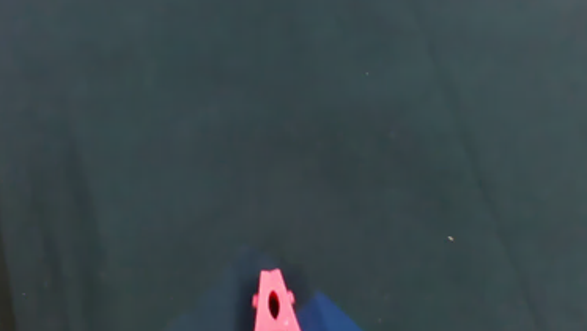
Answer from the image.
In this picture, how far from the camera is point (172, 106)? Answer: 33.8 cm
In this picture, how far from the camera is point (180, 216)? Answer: 31.7 cm
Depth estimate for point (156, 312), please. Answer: 30.0 cm
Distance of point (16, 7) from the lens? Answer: 35.7 cm
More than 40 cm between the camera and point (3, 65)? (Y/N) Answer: N
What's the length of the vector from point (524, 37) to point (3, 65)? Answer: 25.3 cm
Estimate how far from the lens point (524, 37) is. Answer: 35.6 cm
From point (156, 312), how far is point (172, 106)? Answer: 9.8 cm
